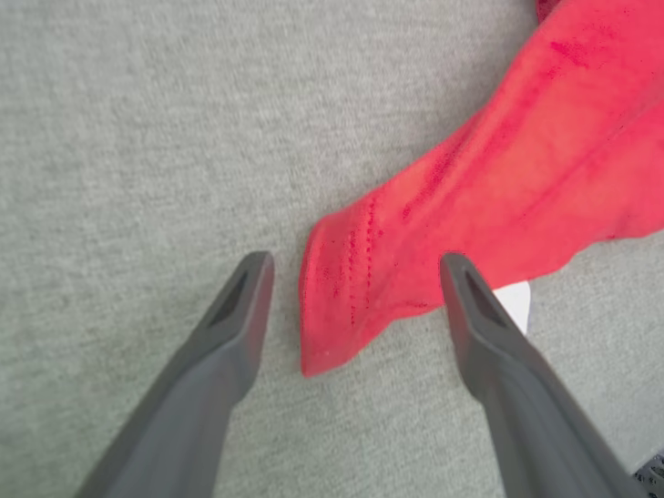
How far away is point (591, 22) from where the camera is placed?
0.468 ft

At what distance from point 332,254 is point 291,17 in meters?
0.083

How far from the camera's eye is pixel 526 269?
154mm

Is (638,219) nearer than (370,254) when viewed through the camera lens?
No

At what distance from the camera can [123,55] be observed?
0.431 feet

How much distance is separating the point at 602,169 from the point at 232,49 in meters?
0.141

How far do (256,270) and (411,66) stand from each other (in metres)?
0.107

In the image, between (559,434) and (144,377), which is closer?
(559,434)

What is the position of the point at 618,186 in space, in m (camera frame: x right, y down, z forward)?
(0.113, -0.025, 0.165)

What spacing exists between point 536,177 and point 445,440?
9.4 centimetres

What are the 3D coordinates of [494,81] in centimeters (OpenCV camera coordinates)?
(6.6, -6.8, 17.5)

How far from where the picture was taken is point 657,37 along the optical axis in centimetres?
14.8

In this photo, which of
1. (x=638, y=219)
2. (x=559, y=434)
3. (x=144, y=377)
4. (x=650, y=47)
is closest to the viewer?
(x=559, y=434)

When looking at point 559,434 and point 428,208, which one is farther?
point 428,208

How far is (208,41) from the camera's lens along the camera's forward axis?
0.140 metres

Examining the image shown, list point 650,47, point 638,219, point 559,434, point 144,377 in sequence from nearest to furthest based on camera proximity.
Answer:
1. point 559,434
2. point 144,377
3. point 650,47
4. point 638,219

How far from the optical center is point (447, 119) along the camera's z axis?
0.541 ft

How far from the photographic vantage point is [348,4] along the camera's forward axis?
0.158 metres

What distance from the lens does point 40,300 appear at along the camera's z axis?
11.7 centimetres

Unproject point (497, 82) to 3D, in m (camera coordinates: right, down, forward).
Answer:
(0.068, -0.068, 0.176)

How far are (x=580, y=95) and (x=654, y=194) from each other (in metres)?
0.069

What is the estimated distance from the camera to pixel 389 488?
143mm

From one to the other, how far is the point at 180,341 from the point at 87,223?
0.130 feet
